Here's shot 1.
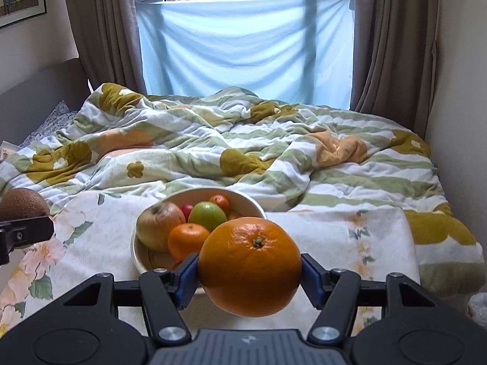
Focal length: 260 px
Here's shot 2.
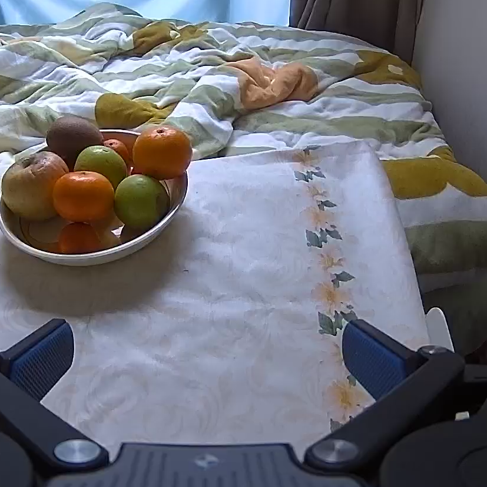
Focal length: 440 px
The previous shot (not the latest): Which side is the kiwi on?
left

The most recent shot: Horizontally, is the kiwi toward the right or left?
left

